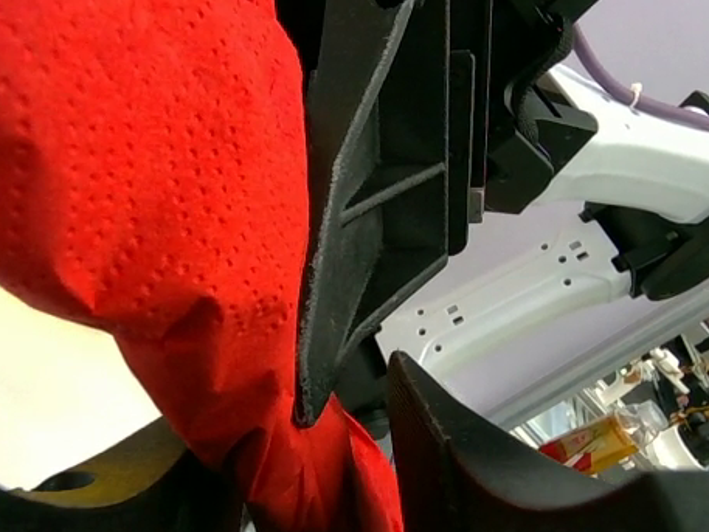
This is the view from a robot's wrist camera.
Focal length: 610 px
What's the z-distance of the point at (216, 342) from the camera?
Approximately 7.2 cm.
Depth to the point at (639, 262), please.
Approximately 44.0 cm.
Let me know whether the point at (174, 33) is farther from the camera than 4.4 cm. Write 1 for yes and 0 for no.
1
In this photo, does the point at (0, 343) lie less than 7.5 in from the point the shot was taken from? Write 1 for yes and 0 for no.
0
